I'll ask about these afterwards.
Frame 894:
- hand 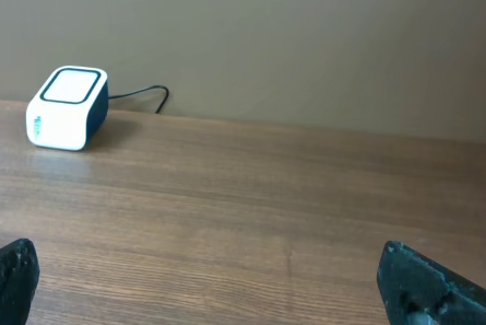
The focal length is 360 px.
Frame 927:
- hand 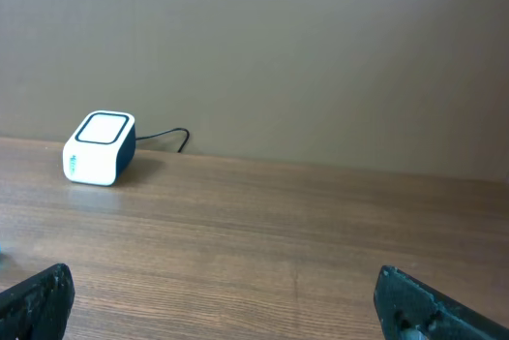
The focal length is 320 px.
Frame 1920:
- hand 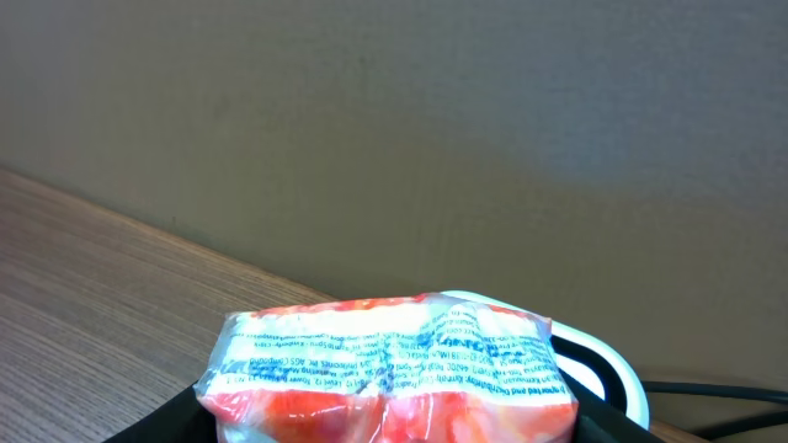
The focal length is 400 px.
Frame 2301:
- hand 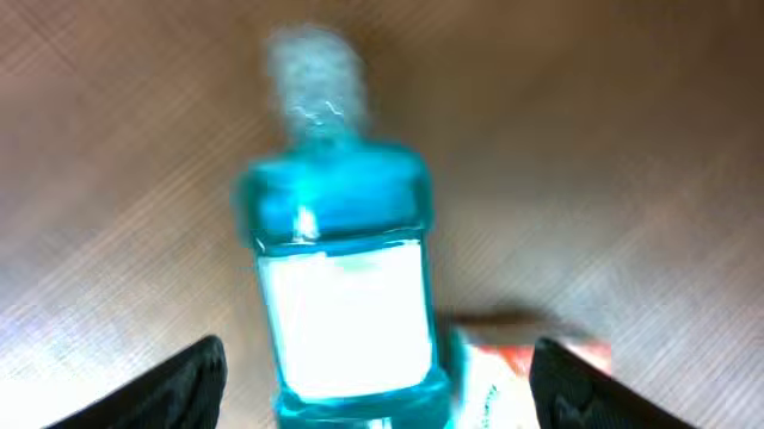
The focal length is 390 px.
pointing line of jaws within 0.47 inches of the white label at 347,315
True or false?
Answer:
False
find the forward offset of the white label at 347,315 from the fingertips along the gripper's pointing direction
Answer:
1.8 inches
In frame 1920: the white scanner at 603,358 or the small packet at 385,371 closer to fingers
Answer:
The small packet
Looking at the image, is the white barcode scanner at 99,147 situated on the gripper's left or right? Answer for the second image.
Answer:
Left
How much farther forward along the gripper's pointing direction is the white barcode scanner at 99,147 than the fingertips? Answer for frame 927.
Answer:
15.2 inches
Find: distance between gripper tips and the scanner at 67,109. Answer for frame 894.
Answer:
17.5 inches
